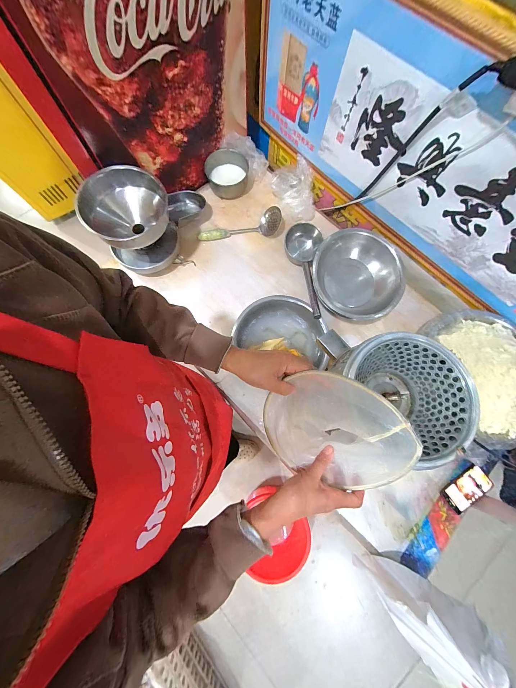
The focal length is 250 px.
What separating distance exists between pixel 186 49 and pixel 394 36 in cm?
54.0

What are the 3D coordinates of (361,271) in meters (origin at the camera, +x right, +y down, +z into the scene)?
(0.374, -0.264, 0.894)

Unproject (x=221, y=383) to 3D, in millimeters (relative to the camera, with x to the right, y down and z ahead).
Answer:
(-125, 133, 844)

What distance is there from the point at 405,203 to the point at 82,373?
99.0cm

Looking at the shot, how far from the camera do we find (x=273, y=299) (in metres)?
0.832

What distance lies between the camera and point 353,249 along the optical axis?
0.861m

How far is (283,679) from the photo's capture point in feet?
3.410

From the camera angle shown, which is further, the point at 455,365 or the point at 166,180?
the point at 166,180

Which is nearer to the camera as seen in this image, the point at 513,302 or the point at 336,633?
the point at 513,302

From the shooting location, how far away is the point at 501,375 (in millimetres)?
701

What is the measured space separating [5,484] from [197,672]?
4.859 feet

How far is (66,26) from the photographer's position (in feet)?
1.745

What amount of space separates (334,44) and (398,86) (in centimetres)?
22.1

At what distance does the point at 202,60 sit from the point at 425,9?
0.571 meters

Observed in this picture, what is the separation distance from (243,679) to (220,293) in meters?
1.617

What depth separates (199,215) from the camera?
37.35 inches

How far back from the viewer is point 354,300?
2.943ft

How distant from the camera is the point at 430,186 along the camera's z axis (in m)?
0.729

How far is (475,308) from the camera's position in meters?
0.852

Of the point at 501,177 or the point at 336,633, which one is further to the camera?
the point at 336,633

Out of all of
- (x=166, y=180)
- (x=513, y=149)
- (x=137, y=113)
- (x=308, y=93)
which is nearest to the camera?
(x=513, y=149)

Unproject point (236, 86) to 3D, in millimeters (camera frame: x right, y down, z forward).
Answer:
(-77, -907, 871)

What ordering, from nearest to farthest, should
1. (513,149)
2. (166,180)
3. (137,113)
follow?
(513,149)
(137,113)
(166,180)
